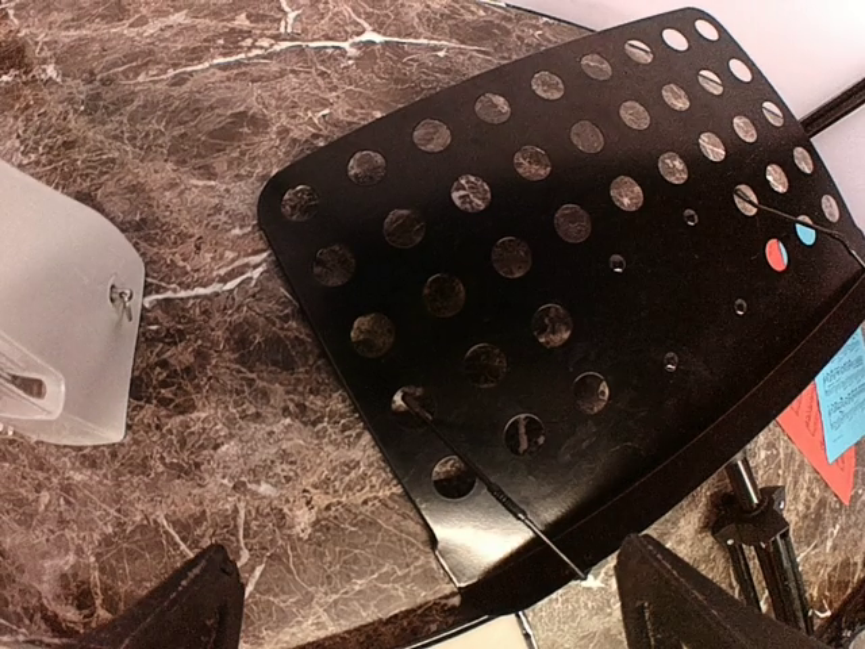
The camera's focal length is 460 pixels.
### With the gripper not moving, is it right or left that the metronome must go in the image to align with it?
right

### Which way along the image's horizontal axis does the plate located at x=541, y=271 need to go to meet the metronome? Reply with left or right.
left

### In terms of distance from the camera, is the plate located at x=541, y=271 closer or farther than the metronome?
farther

